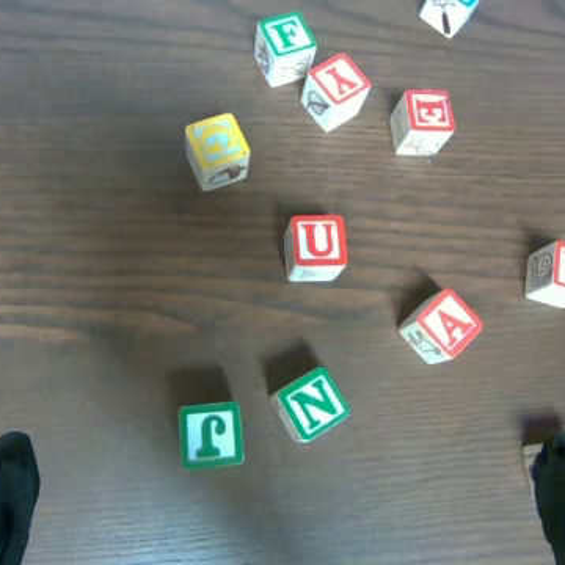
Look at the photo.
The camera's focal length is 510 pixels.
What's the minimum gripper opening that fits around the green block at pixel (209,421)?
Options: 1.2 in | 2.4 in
1.2 in
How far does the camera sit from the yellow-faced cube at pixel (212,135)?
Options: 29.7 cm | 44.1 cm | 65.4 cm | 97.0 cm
29.7 cm
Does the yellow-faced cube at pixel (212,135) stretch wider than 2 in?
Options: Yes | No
No
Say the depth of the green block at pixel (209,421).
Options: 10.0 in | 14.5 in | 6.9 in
10.0 in
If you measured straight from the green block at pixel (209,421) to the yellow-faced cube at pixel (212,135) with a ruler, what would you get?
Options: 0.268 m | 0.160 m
0.160 m
